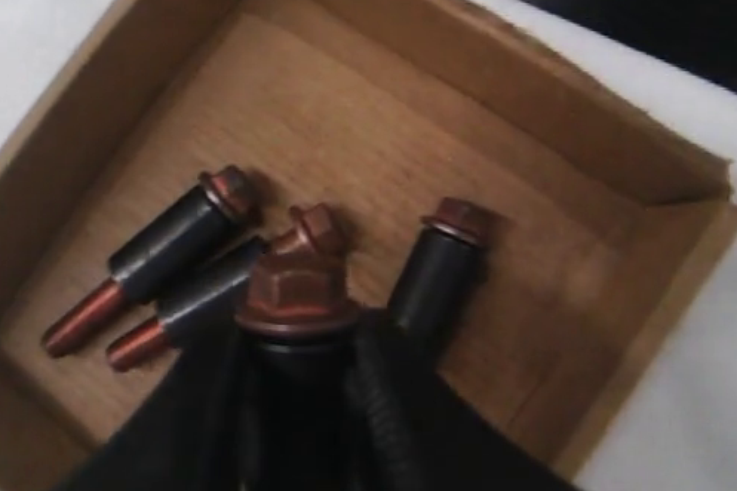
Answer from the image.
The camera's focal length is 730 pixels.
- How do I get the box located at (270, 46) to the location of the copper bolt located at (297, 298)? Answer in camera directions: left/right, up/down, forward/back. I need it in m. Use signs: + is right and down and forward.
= (+0.009, +0.058, -0.134)
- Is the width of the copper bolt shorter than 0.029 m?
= Yes.
